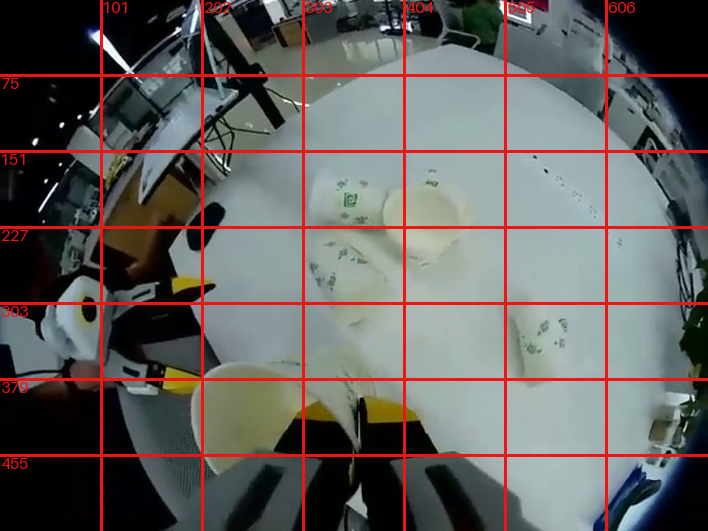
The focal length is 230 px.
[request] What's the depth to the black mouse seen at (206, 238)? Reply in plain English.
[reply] Roughly 35.8 cm.
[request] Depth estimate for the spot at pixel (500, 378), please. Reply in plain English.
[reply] Maybe 21.7 cm.
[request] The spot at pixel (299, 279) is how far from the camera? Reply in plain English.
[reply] Depth: 30.2 cm.
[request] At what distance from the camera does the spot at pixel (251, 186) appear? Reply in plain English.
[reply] Roughly 38.0 cm.
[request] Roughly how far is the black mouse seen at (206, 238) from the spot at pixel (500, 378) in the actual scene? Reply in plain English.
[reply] 50.5 cm or so.
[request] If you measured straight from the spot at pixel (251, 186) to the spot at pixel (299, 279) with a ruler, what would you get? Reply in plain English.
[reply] 23.0 cm
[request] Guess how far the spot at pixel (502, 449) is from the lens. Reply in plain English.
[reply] Approximately 18.8 cm.
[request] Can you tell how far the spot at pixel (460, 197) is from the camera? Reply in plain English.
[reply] Maybe 21.0 cm.
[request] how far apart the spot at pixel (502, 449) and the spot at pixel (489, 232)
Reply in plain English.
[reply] Estimated: 28.3 cm.
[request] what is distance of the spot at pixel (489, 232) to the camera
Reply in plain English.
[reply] Approximately 26.5 cm.
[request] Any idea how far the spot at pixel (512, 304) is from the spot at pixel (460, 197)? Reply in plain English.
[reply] Around 14.4 cm, point to point.
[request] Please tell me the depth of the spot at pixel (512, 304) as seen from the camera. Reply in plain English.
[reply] I'd estimate 23.6 cm.
